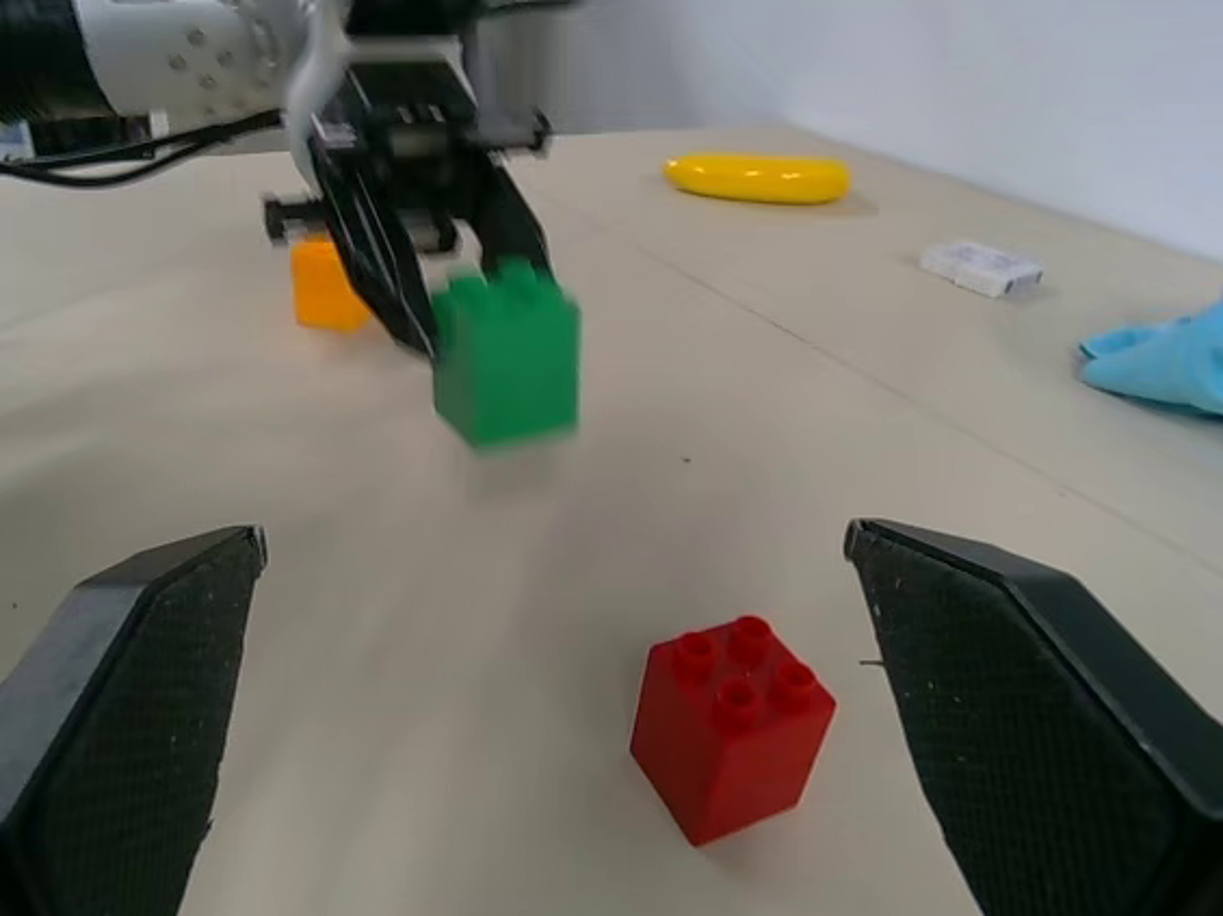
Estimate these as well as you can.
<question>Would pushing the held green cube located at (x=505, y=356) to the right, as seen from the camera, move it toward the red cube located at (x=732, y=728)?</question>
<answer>yes</answer>
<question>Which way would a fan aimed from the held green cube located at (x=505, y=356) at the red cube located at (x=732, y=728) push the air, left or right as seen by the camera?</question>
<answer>right</answer>
